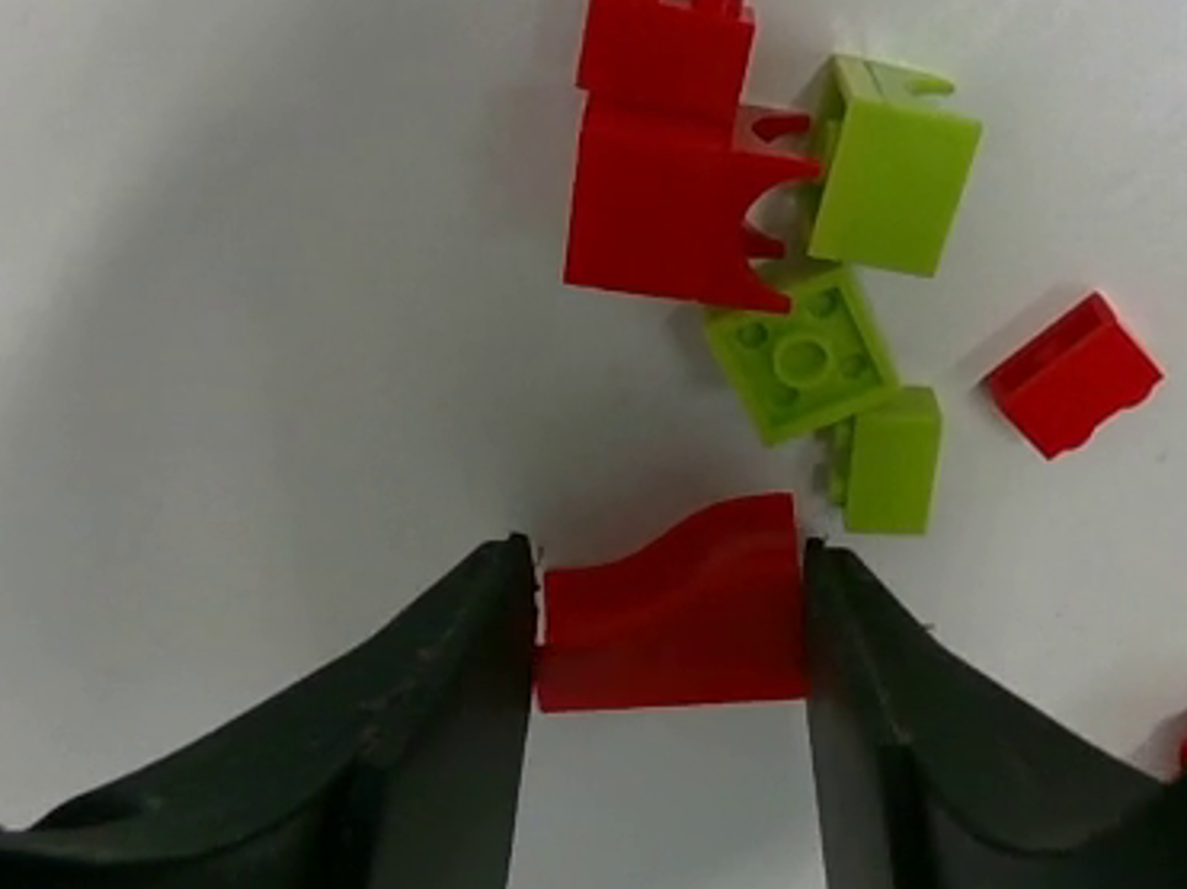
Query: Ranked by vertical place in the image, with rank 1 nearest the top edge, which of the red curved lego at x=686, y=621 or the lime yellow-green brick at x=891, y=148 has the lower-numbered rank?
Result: The lime yellow-green brick.
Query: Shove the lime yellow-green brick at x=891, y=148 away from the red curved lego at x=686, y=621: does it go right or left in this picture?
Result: Right.
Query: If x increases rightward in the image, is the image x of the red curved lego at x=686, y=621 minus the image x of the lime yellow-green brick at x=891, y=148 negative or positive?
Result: Negative.
